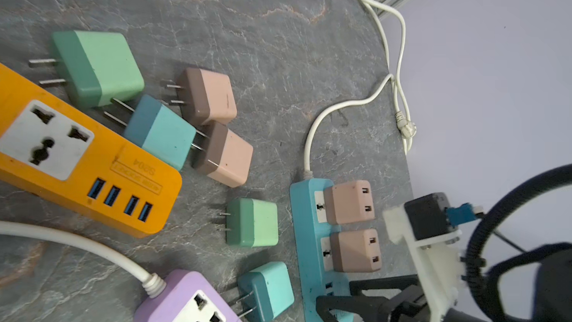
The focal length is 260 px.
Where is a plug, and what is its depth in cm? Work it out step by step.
Position in the image: (350, 204)
Endpoints: (324, 206), (372, 198)
Apparent span = sqrt((372 - 324)**2 + (206 - 198)**2) = 49 px
True span ~ 5.1 cm
Depth = focal length * true span / apparent span = 260 * 5.1 / 49 = 27.1 cm
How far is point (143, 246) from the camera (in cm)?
19.9
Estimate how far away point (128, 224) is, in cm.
16.8
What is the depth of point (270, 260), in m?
0.276
